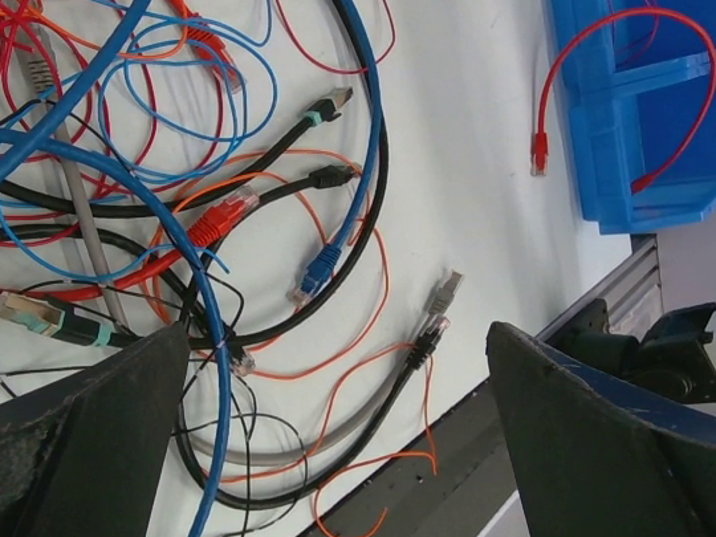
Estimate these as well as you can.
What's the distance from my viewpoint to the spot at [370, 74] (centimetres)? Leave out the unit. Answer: 34.1
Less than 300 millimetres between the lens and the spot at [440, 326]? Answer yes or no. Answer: No
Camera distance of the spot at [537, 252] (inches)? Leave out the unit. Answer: 20.9
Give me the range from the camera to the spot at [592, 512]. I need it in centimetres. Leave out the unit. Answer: 8.9
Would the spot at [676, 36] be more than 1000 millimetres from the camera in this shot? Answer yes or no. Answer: No
